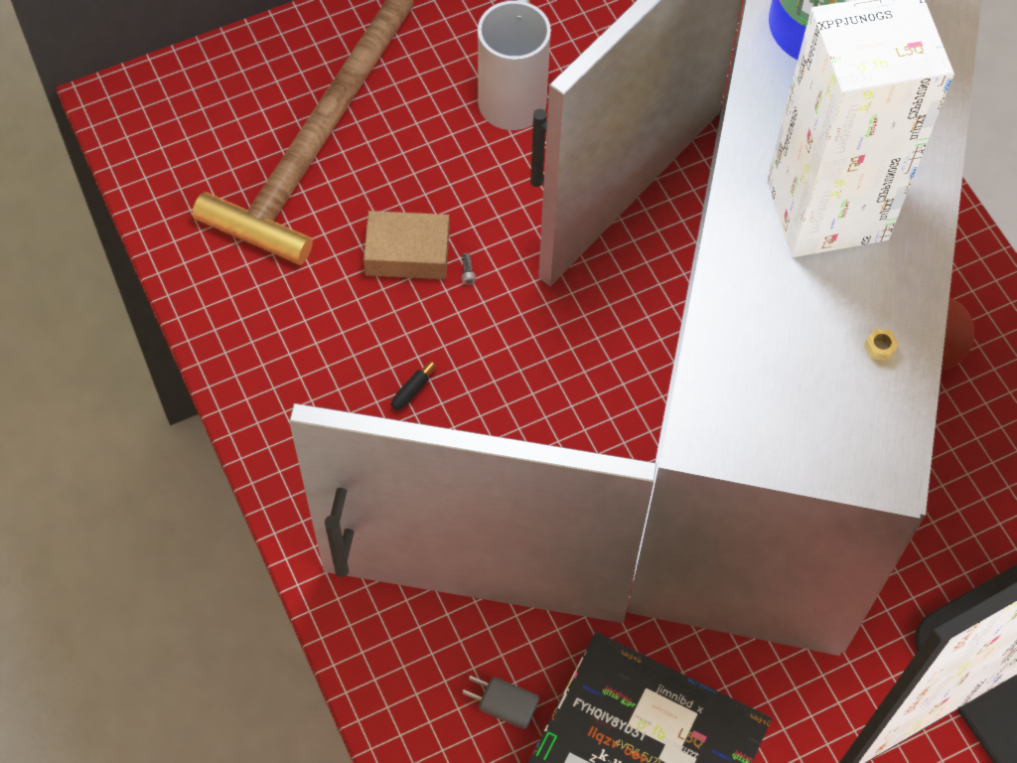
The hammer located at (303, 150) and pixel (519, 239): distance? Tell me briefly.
Roughly 22 cm.
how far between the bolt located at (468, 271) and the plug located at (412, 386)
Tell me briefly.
Close to 13 cm.
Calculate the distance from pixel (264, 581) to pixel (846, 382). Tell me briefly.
Just about 120 cm.
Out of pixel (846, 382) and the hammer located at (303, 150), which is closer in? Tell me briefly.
Pixel (846, 382) is in front.
